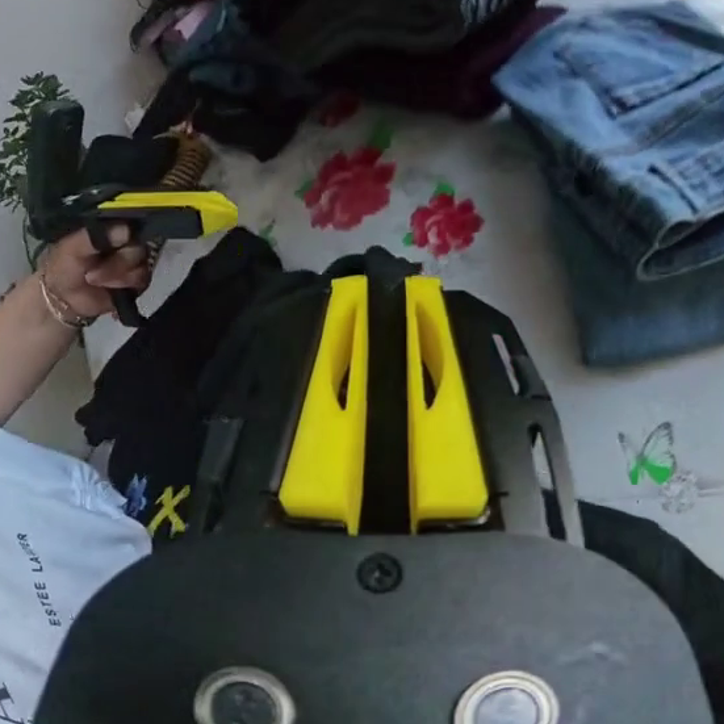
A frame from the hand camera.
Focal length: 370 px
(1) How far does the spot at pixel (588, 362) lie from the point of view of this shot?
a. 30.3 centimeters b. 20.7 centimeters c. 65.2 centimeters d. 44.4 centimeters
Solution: a
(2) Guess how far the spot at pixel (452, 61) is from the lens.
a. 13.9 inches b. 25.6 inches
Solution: a
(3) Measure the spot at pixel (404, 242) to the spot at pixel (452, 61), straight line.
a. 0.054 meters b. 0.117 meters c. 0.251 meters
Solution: c
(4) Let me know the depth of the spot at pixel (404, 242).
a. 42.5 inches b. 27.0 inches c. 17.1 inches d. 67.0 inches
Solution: c
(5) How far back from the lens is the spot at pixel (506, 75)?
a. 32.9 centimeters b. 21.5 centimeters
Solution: a
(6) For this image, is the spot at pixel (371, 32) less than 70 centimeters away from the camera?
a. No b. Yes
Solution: b
